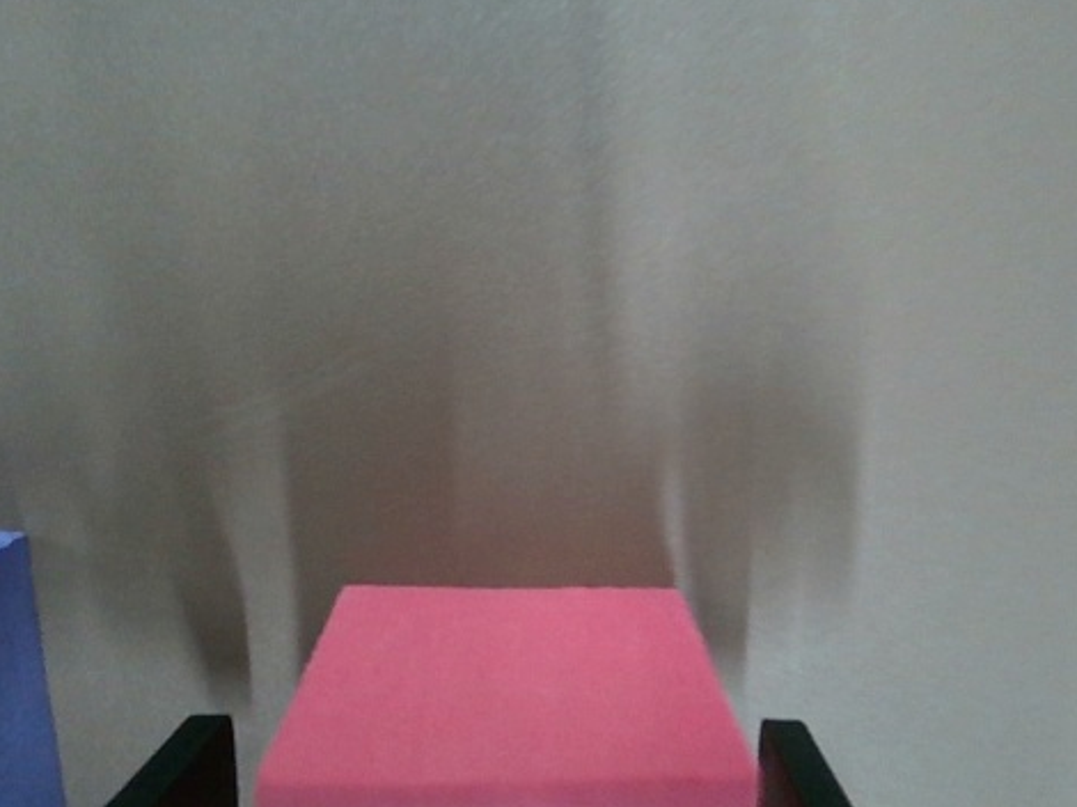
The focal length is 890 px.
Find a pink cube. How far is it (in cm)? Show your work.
Pixel: (507, 773)
Endpoints: (260, 780), (755, 780)
Span in the image = 755 − 260 = 495 px
Physical span ≈ 6.0 cm
Depth = focal length × physical span ÷ span in the image = 890 × 6.0 ÷ 495 = 10.8 cm
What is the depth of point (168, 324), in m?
0.15
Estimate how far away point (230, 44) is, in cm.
13.9
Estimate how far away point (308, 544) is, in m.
0.16
